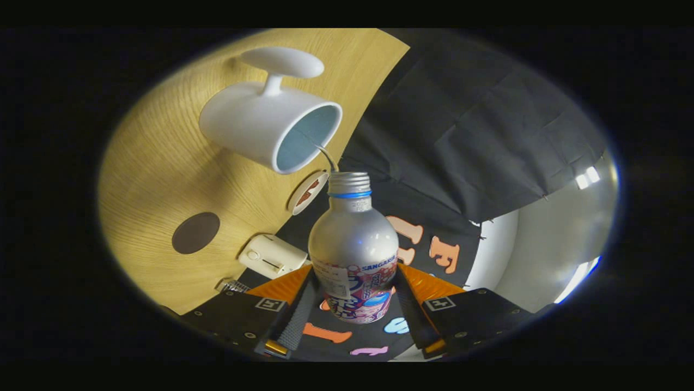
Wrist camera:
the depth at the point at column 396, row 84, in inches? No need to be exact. roughly 22 inches
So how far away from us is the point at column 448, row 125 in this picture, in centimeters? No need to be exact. roughly 62 centimeters
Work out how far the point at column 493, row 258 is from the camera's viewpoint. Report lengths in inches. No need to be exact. roughly 52 inches
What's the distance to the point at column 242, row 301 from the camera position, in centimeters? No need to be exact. roughly 7 centimeters
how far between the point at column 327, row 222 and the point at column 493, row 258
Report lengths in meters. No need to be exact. roughly 2.15 meters
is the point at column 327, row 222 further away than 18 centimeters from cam nope
